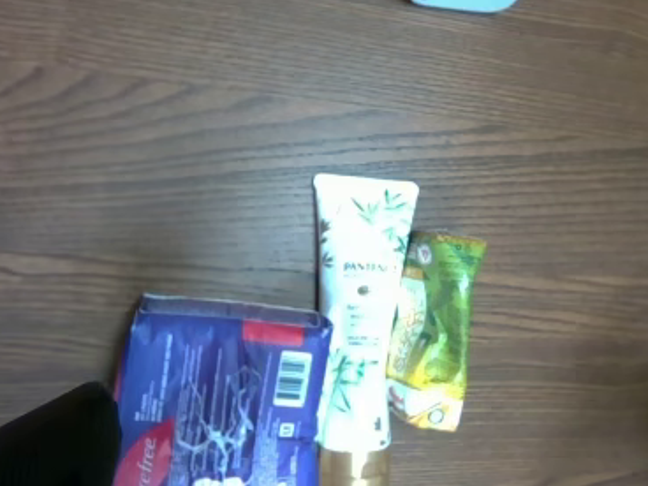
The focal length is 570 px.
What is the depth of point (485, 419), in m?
0.446
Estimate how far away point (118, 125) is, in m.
0.382
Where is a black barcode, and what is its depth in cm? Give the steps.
Location: (294, 363)
Opposite edges: (288, 406), (297, 352)
Size in the image = sqrt((297 - 288)**2 + (406 - 352)**2) = 55 px
True size ~ 3.3 cm
Distance = focal length * true size / size in the image = 570 * 3.3 / 55 = 34.2 cm
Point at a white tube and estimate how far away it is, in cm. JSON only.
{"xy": [365, 205], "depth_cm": 41.3}
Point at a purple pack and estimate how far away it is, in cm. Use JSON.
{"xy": [220, 372], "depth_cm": 33.6}
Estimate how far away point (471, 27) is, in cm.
46.8
